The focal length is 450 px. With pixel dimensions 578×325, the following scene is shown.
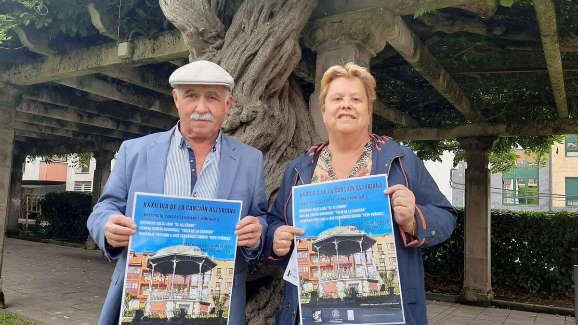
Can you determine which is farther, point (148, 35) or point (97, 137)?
point (97, 137)

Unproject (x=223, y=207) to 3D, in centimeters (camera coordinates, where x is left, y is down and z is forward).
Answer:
(25, 17, 172)

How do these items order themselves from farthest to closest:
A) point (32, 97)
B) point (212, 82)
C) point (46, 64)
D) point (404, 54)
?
point (32, 97) → point (46, 64) → point (404, 54) → point (212, 82)

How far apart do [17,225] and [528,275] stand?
1830cm

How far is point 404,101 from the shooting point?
26.3ft

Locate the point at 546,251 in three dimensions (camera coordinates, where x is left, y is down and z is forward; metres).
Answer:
(-5.11, 1.77, 8.96)

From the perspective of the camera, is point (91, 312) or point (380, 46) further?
point (91, 312)

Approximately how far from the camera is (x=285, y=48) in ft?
10.4

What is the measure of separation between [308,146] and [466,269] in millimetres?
6426

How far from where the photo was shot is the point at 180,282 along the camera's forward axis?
5.55 feet

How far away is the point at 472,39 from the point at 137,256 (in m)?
4.59

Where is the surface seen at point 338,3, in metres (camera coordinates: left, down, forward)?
(-0.41, -1.32, 3.75)

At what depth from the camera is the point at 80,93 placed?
342 inches

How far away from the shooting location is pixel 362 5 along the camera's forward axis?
371 cm

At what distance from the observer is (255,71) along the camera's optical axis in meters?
3.01

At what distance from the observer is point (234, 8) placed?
12.0ft

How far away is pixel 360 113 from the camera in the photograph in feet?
6.23

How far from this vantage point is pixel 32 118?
10.7 metres

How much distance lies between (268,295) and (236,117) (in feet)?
3.70

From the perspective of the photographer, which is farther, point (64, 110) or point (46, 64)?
point (64, 110)

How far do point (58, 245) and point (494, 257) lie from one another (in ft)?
44.9

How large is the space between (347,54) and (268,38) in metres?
0.81

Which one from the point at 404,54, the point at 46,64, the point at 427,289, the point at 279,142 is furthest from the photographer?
the point at 427,289
